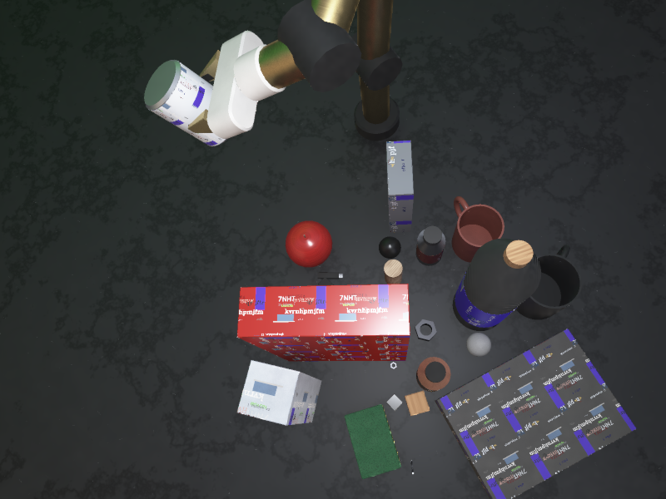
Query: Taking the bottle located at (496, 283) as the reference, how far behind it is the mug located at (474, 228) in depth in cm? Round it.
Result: 29
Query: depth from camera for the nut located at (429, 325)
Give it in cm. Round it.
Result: 87
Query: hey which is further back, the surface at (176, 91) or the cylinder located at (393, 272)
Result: cylinder located at (393, 272)
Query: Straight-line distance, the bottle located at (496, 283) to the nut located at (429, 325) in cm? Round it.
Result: 26
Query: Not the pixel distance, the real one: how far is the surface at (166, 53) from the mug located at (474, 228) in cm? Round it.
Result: 77
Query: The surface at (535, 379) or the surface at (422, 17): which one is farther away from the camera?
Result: surface at (422, 17)
